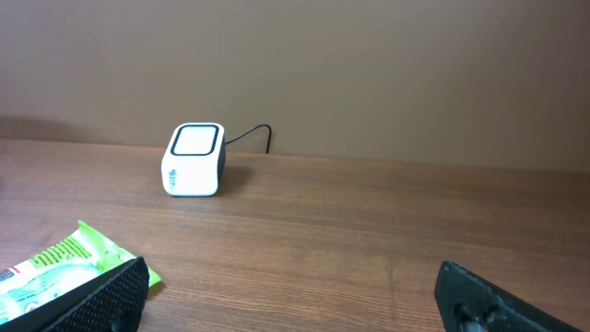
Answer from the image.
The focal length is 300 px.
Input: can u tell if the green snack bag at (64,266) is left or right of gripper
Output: Left.
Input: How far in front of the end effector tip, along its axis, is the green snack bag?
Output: 5.8 inches.
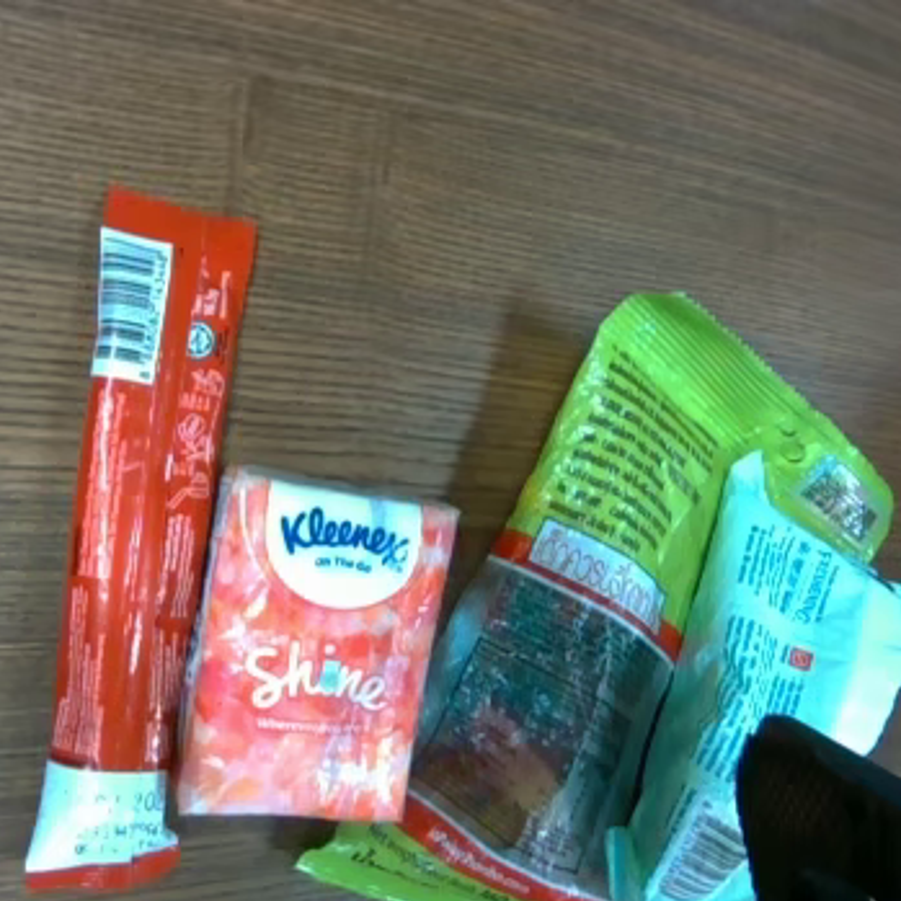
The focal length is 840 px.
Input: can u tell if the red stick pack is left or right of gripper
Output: Left.
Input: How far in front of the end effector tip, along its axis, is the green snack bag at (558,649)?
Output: 3.8 inches.
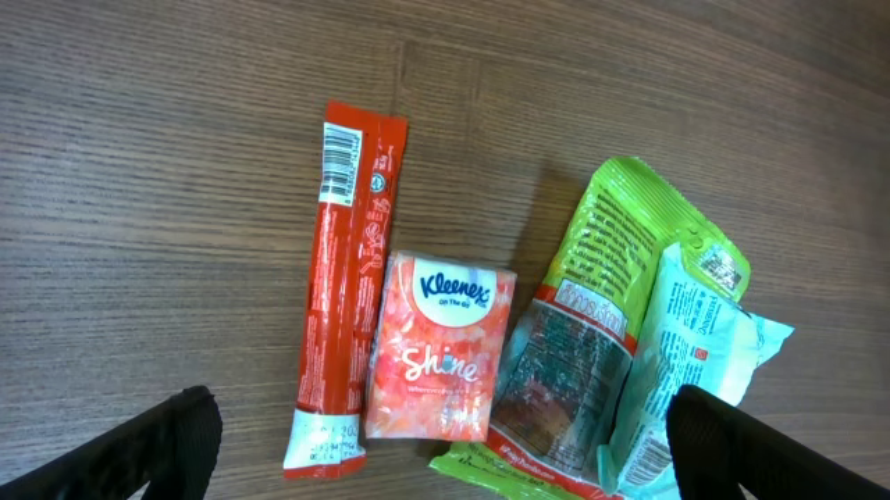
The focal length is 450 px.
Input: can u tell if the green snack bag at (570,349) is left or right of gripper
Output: Right.
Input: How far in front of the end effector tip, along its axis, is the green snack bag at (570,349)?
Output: 3.8 inches.
